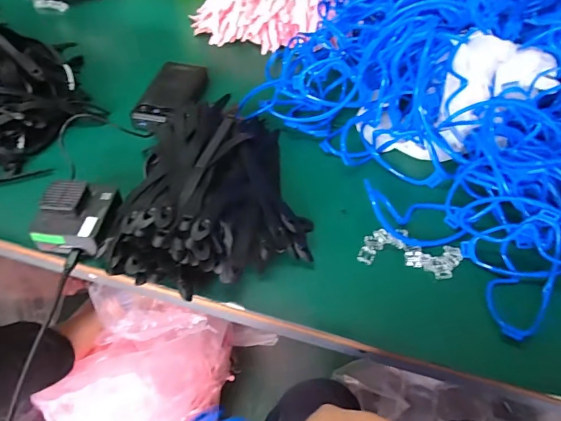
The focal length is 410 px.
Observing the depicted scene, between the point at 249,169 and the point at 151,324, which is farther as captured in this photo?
the point at 151,324

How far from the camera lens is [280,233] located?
16.95 inches

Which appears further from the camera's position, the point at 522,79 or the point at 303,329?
the point at 522,79

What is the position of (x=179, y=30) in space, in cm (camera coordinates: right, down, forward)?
(-24.2, -43.2, 97.3)

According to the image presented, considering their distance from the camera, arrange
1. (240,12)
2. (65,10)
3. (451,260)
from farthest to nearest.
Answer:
(65,10) > (240,12) > (451,260)

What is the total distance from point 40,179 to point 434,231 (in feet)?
1.685

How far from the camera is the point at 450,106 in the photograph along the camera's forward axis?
56.2 centimetres

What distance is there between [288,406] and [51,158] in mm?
452

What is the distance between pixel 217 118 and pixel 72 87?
9.58 inches

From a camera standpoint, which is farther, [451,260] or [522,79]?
[522,79]

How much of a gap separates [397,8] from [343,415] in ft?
1.739

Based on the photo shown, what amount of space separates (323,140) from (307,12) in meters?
0.300

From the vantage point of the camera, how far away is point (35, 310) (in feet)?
3.442

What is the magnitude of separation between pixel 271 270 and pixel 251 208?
2.75 inches

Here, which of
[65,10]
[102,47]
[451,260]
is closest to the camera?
[451,260]

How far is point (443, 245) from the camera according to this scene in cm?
46.8

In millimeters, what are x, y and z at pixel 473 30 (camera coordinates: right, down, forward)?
(228, -213, 480)

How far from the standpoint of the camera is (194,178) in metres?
0.421

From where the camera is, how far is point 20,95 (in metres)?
0.535

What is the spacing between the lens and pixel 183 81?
2.057 ft

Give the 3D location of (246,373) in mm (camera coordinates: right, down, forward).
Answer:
(-87, 416, 1042)

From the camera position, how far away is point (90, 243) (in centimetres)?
41.5
